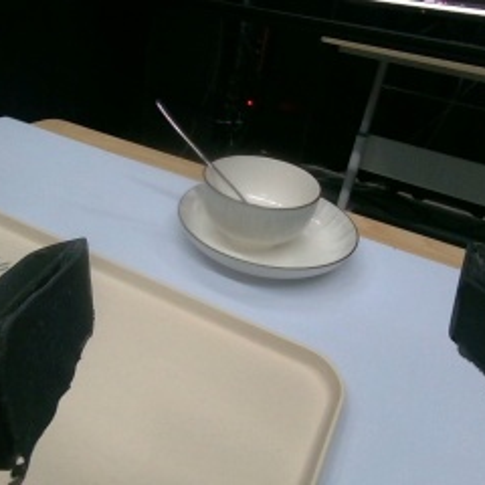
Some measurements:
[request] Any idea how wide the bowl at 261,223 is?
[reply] Around 4.3 in.
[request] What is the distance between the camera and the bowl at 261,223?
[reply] Around 14.9 in.
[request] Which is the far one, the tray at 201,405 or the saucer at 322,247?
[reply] The saucer.
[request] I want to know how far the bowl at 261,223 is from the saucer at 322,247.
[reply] Around 3.5 in.
